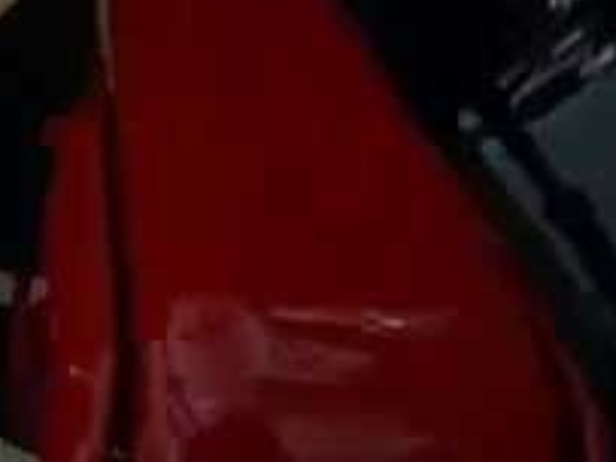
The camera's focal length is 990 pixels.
[request] What distance is pixel (x=165, y=77) from the camera at?
[reply] 0.097 m
[request] I'd like to know the distance between pixel (x=147, y=135) and pixel (x=171, y=86).
[reply] 0.011 m
[request] Work out which of pixel (x=171, y=86) and pixel (x=289, y=317) is closer to the camera.
[reply] Pixel (x=289, y=317)
[request] i need the depth for pixel (x=241, y=168)
[reply] 0.083 m
[request] what is distance between pixel (x=289, y=317) and pixel (x=420, y=369)
[reply] 0.010 m
[request] Camera distance of pixel (x=183, y=268)?
[reply] 0.070 m
[request] What depth does the camera see pixel (x=147, y=135) at?
[reply] 0.086 m
[request] How far does pixel (x=420, y=369) lie from the point of view of this shot?
[reply] 0.069 m
